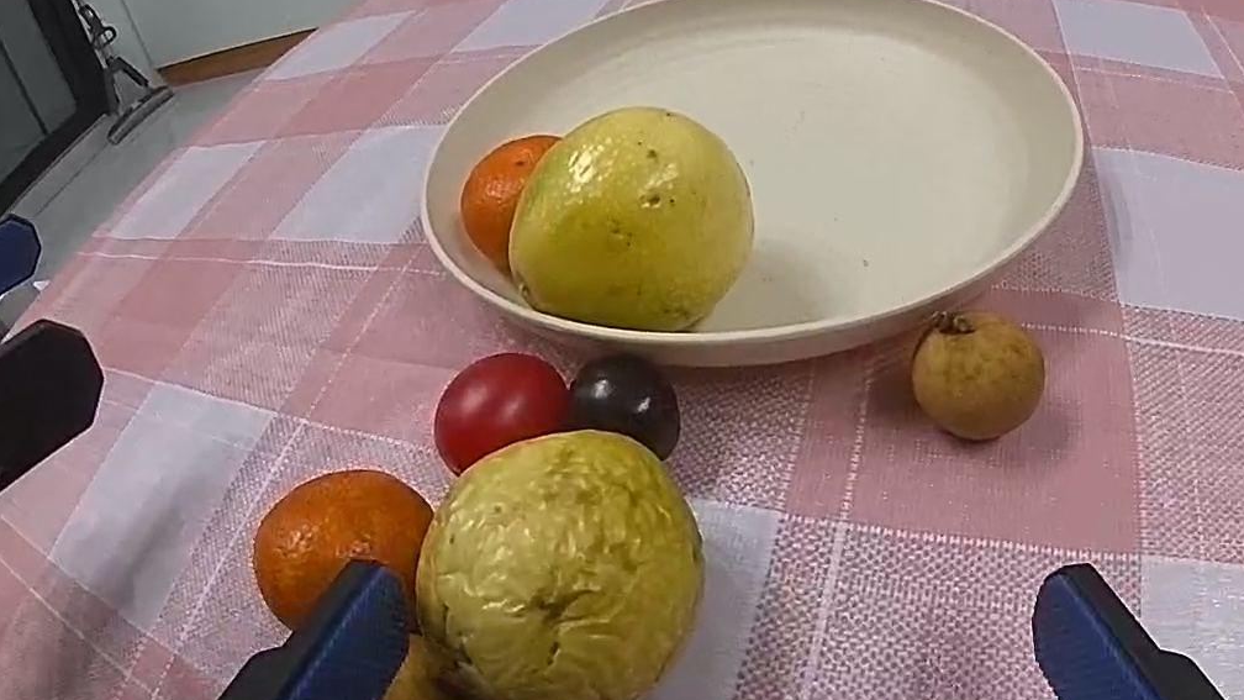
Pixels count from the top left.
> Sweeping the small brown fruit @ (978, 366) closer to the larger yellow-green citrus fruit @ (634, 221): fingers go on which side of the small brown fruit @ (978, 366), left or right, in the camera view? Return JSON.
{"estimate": "right"}
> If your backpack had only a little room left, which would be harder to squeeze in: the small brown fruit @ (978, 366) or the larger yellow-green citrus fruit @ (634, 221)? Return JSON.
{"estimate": "the larger yellow-green citrus fruit"}
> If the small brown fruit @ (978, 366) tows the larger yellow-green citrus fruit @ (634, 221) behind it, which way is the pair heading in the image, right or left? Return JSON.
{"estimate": "right"}
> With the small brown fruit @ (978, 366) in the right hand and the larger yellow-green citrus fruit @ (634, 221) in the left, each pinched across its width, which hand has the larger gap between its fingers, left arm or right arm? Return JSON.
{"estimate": "left arm"}
